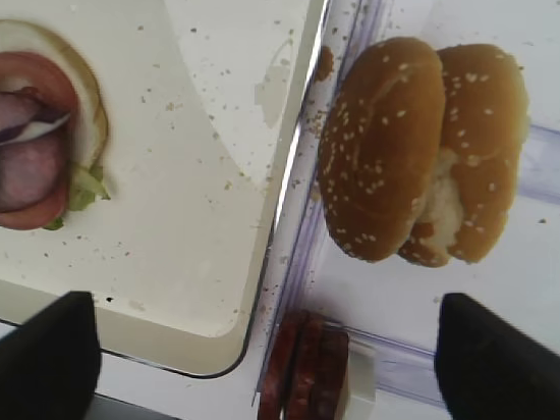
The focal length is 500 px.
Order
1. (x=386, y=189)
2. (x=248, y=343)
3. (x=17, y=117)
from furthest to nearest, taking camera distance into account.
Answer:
(x=248, y=343) > (x=17, y=117) > (x=386, y=189)

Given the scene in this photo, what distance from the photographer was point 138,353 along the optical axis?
11.54 inches

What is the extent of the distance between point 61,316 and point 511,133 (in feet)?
0.471

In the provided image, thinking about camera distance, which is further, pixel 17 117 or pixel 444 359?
pixel 17 117

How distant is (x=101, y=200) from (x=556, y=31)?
9.60 inches

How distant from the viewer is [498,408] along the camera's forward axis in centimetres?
9.4

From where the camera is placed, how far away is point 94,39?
0.819 feet

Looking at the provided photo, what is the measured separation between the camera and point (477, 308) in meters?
0.110

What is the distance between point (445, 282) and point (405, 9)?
143 mm

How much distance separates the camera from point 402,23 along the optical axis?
0.230 meters

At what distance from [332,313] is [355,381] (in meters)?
0.042

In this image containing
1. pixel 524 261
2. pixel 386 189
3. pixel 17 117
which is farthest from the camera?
pixel 524 261

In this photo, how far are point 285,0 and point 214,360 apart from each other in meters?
0.202

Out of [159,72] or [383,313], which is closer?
[159,72]

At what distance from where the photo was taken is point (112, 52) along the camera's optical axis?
0.251m

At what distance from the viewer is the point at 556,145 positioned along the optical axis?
240 mm

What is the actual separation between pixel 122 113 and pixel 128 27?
44 mm

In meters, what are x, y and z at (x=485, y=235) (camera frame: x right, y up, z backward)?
(0.071, -0.009, -0.174)

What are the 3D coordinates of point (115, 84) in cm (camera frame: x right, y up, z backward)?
(-8.6, 6.6, -25.7)

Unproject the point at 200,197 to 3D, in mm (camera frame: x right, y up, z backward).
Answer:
(-44, 7, -274)

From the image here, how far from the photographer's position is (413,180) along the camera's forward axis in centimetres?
15.9

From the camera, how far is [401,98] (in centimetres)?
16.0

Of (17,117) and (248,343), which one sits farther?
(248,343)
